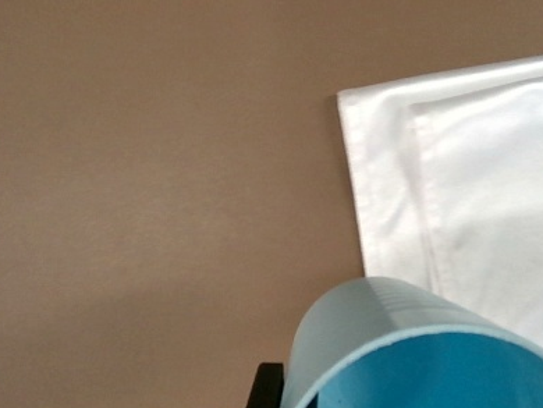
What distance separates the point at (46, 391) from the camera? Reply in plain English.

The point at (46, 391) lies at roughly 36.9 centimetres from the camera.

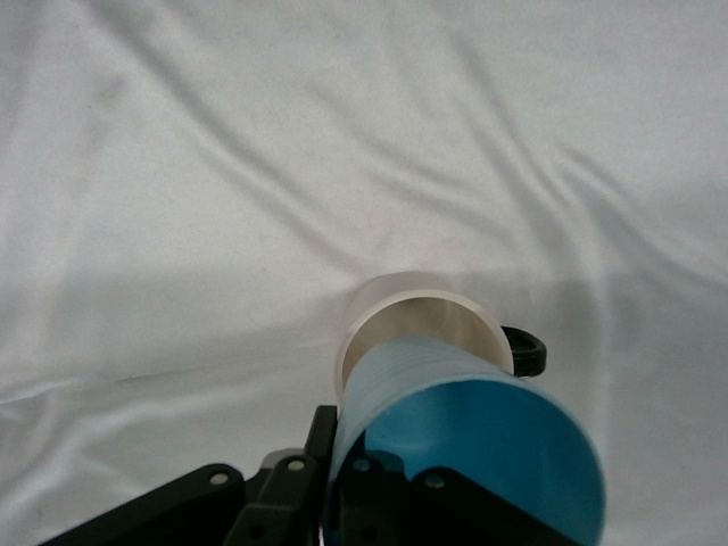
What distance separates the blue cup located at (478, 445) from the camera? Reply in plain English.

The blue cup located at (478, 445) lies at roughly 18.8 centimetres from the camera.

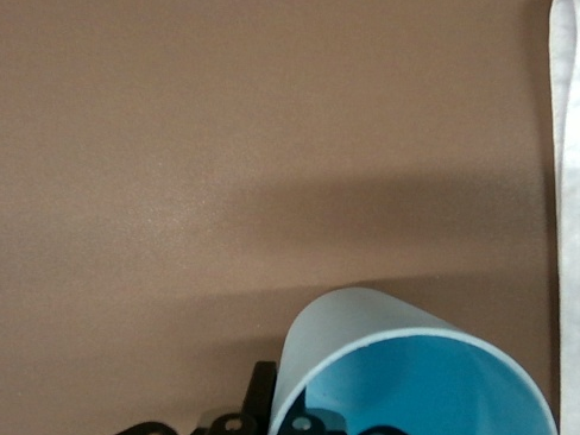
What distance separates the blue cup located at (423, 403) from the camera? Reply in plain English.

The blue cup located at (423, 403) lies at roughly 18.1 centimetres from the camera.

